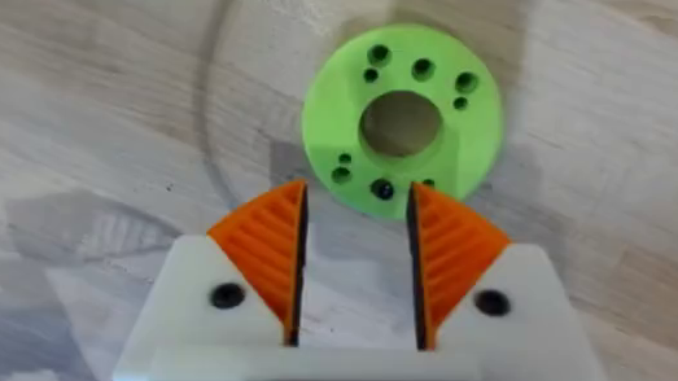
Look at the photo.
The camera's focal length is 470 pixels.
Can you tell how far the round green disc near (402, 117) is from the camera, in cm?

Looks like 22.3 centimetres.

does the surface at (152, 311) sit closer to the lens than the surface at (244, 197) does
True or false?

True.

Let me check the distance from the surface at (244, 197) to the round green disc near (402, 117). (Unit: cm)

They're about 9.3 centimetres apart.

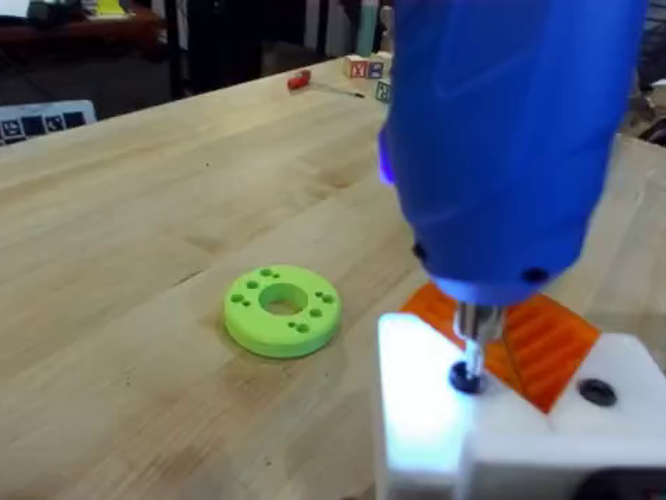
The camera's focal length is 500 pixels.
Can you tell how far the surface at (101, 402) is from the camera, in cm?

Looks like 32.4 centimetres.

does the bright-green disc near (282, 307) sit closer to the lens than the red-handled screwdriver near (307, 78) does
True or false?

True.

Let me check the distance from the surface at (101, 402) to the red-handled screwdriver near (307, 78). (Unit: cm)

They're about 66.4 centimetres apart.

